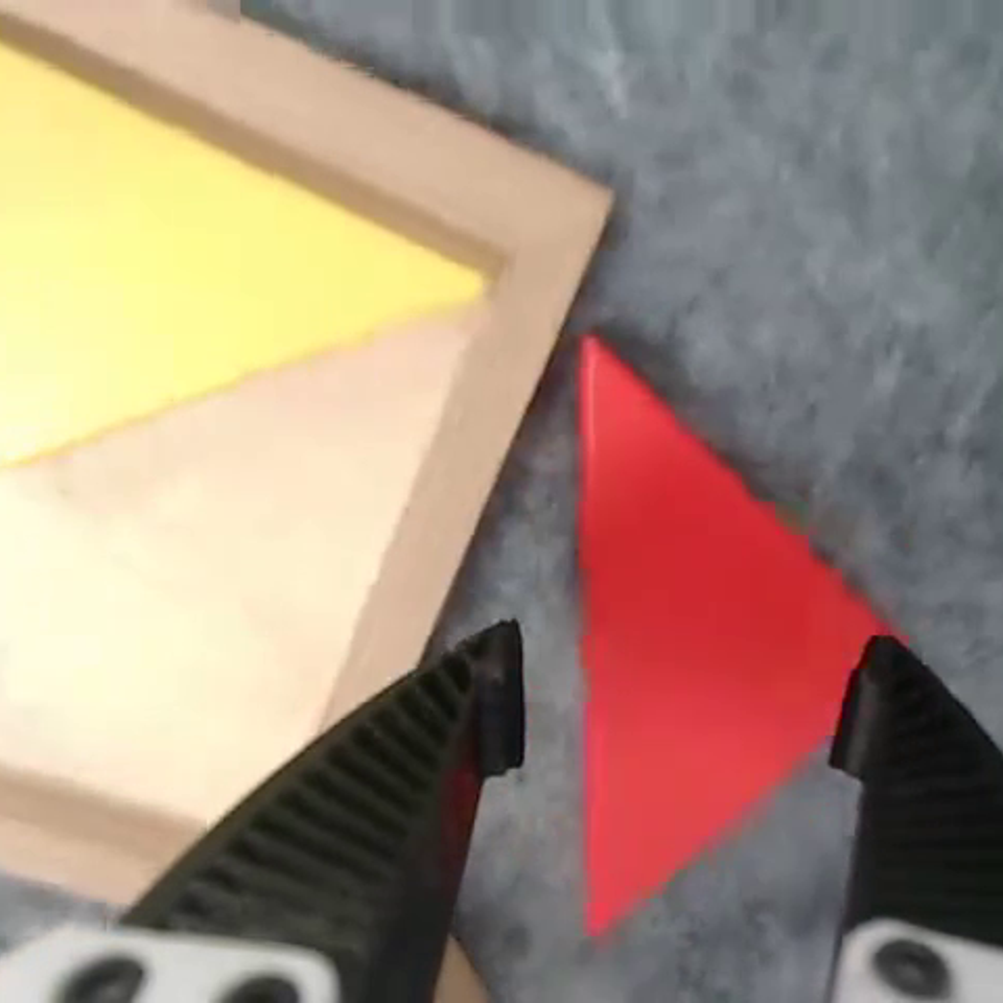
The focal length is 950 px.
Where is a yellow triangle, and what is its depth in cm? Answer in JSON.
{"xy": [134, 272], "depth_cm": 11.6}
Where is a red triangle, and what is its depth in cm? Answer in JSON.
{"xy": [690, 627], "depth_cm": 13.4}
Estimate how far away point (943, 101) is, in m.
0.122
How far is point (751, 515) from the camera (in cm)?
13.1
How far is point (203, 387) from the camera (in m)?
0.120
